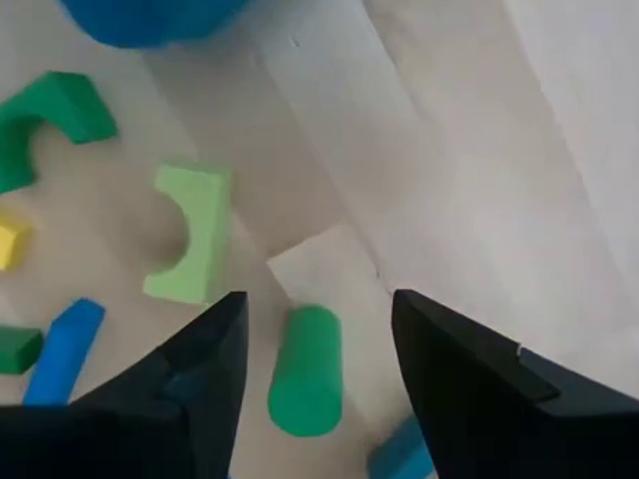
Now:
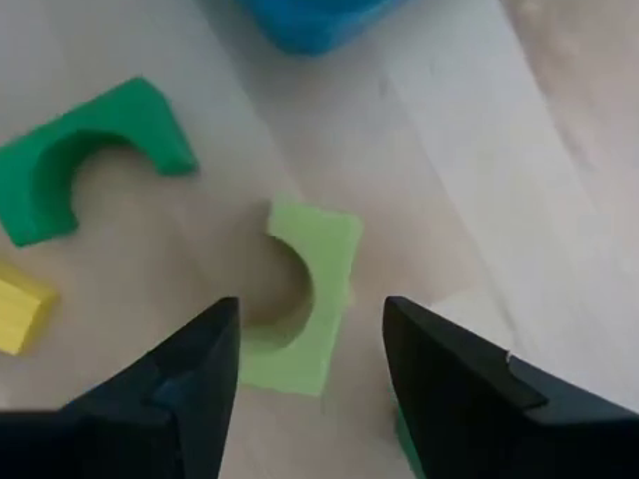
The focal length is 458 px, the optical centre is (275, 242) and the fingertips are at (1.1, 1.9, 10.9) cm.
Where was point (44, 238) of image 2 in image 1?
[8, 189]
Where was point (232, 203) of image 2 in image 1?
[145, 159]
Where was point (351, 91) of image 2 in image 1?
[230, 67]
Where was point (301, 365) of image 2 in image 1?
[184, 282]
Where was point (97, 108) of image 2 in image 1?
[25, 97]
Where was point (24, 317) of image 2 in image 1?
[4, 246]
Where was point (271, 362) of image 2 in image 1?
[162, 279]
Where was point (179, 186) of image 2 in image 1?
[106, 147]
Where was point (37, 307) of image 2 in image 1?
[12, 238]
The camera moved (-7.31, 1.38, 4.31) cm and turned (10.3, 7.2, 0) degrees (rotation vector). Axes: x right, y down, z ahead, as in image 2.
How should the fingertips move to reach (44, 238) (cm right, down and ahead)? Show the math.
In image 1: (8, 189)
Lens distortion: small
Corrected for the turn = (8, 189) rotated by (-10.3, -7.2, 0) degrees = (-74, 271)
Disparity in x = -74 - 44 = -118 px
Pixels from centre = -74 - 275 = -349 px
Depth = (focal length · move right - pixels from centre · move ahead) / disparity = (458 · (-7.31) - (-349) · 4.31) / (-118) = (-3347.98 - (-1504.19)) / (-118) = -1843.79 / (-118) = 15.6 cm
Right of the camera = (x - centre x) · depth / focal length = (44 - 275) · 15.6 / 458 = -7.9 cm
Down from the camera = (y - centre y) · depth / focal length = (238 - 242) · 15.6 / 458 = -0.1 cm
Offset = (right, down, depth) - fingertips = (-7.9, -0.1, 15.6) - (1.1, 1.9, 10.9) = (-9.0, -2.0, 4.7) cm
If I closed now, would that point be between the fingertips? no
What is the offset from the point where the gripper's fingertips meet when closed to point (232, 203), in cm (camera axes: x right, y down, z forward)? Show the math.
In image 1: (145, 159)
Lens distortion: small
Corrected for the turn = (145, 159) rotated by (-10.3, -7.2, 0) degrees = (83, 241)
Disparity in x = 83 - 232 = -149 px
Pixels from centre = 83 - 275 = -192 px
Depth = (focal length · move right - pixels from centre · move ahead) / disparity = (458 · (-7.31) - (-192) · 4.31) / (-149) = (-3347.98 - (-827.52)) / (-149) = -2520.46 / (-149) = 16.9 cm
Right of the camera = (x - centre x) · depth / focal length = (232 - 275) · 16.9 / 458 = -1.6 cm
Down from the camera = (y - centre y) · depth / focal length = (203 - 242) · 16.9 / 458 = -1.4 cm
Offset = (right, down, depth) - fingertips = (-1.6, -1.4, 16.9) - (1.1, 1.9, 10.9) = (-2.7, -3.3, 6.0) cm
If I closed now, would that point be between the fingertips? no
